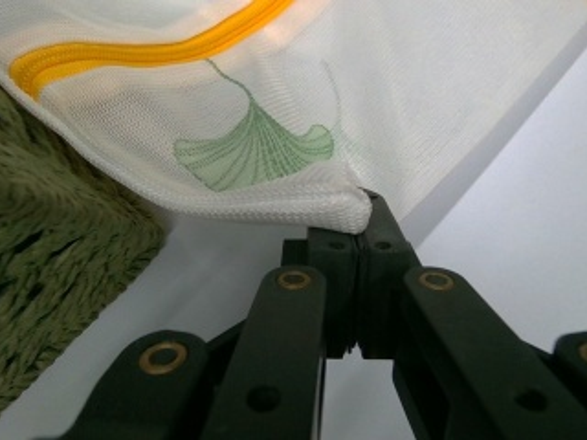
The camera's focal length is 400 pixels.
Let me know the depth of the spot at pixel <433, 264>.
1. 8.2 cm
2. 13.5 cm
-> 2
Is the spot at pixel <230, 176> nearer the camera than the spot at pixel <488, 59>, or is it the reverse?
1. the spot at pixel <488, 59>
2. the spot at pixel <230, 176>
-> 2
depth of the spot at pixel <514, 290>
1. 13.3 cm
2. 6.7 cm
-> 1
